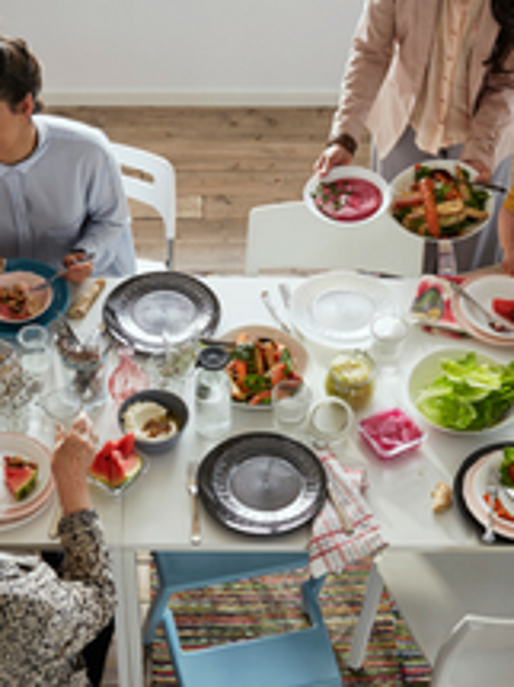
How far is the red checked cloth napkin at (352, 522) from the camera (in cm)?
196.4
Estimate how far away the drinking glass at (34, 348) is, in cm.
226.2
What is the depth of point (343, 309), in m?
2.45
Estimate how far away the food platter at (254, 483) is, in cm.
205.0
